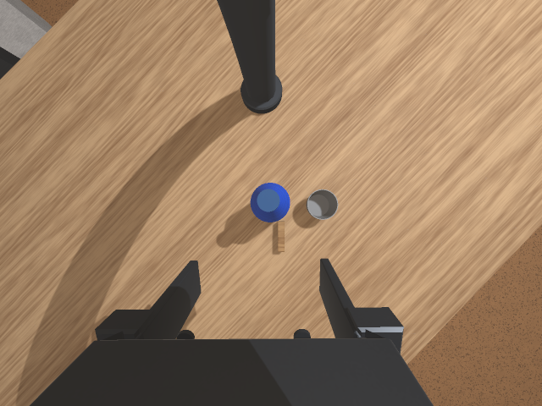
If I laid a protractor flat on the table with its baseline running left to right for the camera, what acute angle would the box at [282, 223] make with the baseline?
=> 89 degrees
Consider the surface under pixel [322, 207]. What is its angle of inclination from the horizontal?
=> 1 degree
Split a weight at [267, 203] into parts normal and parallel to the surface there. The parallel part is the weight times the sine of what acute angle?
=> 0 degrees
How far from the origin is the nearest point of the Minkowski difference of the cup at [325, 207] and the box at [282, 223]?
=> 5.1 cm
